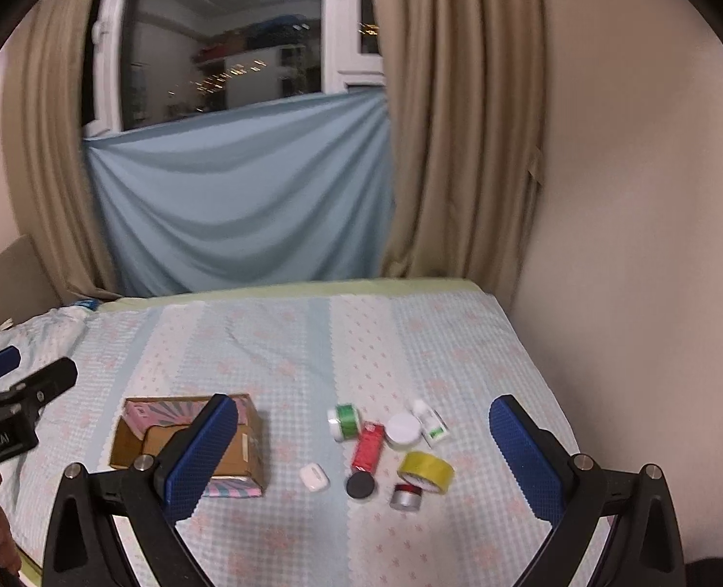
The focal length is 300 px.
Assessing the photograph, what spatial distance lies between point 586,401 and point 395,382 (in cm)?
52.6

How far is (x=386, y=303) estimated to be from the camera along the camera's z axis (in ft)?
2.786

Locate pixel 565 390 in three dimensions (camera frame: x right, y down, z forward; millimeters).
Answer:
(587, 268, 667)

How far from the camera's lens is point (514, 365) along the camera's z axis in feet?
2.161

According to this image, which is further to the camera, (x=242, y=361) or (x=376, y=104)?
(x=376, y=104)

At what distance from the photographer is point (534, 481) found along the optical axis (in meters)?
0.064

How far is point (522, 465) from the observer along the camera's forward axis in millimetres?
73

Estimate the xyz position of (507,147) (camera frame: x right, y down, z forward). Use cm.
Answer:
(41.0, -42.0, 69.2)

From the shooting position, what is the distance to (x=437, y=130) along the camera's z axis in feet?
2.158

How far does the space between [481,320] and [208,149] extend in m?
1.045

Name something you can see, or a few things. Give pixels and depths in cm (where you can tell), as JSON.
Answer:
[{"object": "wall", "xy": [628, 273]}, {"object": "blue sheet", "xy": [240, 200], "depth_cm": 96.3}, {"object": "light blue checked cover", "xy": [288, 349], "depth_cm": 71.3}, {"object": "black disc", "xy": [360, 486], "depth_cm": 41.5}, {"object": "green-and-white jar", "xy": [344, 421], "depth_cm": 48.7}, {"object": "silver-red cap", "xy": [406, 496], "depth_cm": 39.9}]

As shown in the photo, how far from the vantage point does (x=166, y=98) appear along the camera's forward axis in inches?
28.63

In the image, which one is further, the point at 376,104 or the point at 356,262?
the point at 356,262

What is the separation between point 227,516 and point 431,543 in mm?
356

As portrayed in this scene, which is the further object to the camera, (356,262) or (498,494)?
(356,262)

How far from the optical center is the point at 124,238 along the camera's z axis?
97.8 centimetres

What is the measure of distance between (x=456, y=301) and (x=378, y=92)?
70.5cm

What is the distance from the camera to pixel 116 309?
83.0cm
